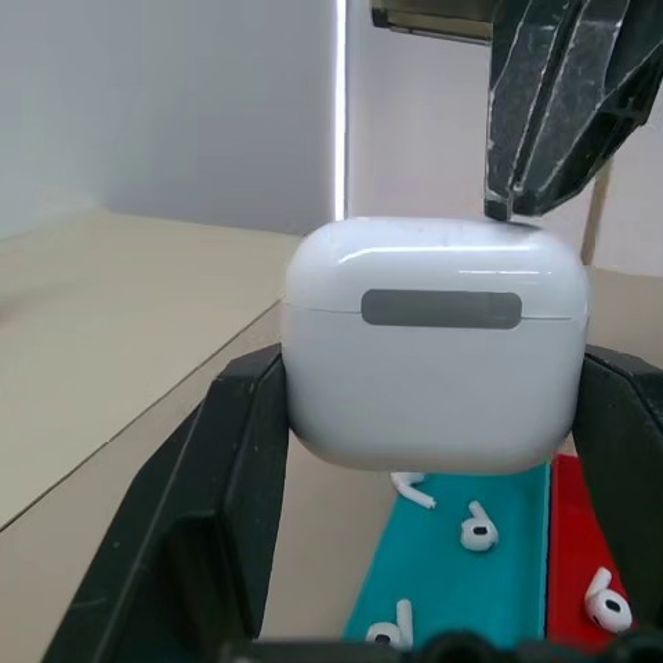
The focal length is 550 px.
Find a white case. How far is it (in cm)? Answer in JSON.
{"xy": [421, 369], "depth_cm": 8.5}
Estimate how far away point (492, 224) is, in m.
0.086
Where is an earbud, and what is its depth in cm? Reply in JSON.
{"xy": [477, 531], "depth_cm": 25.5}
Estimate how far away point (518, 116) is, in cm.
8.1
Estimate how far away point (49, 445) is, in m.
0.313
